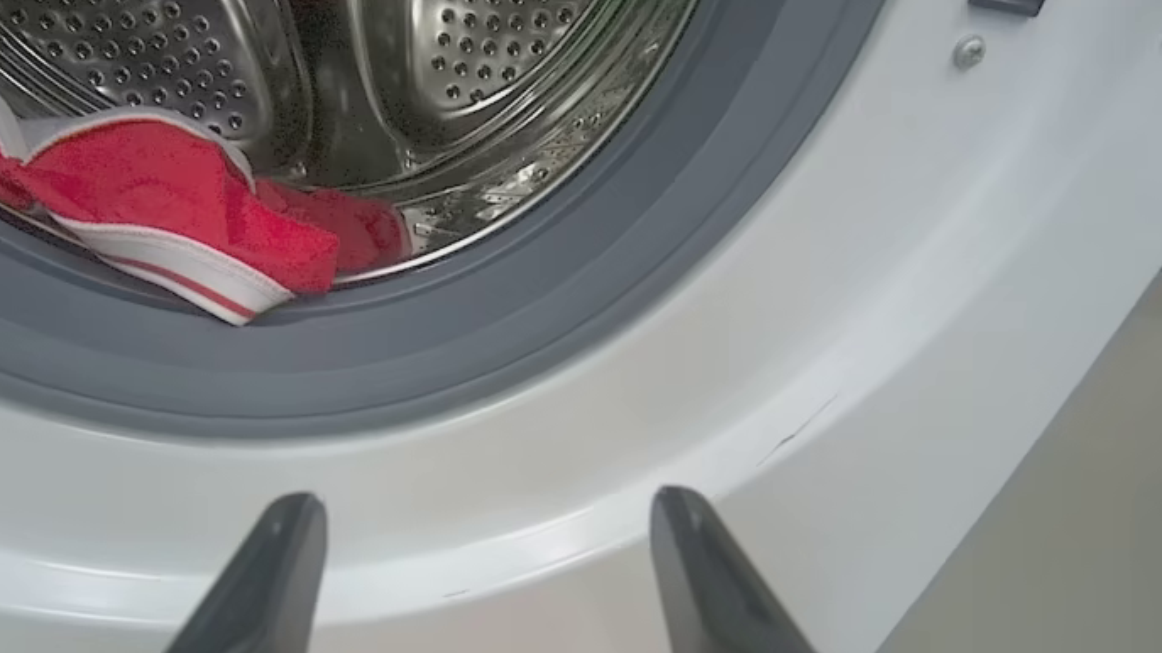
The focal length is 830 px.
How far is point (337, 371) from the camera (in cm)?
27.9
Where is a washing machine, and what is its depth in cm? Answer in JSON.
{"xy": [790, 71], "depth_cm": 22.6}
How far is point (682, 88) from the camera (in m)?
0.255
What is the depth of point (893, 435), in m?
0.307
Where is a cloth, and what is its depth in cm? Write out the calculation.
Pixel: (142, 185)
Edges: (118, 267), (182, 119)
Span in the image = √((182 - 118)² + (267 - 119)²) = 161 px
Actual span ≈ 6.1 cm
Distance from the camera = focal length × actual span / span in the image = 830 × 6.1 / 161 = 31.4 cm
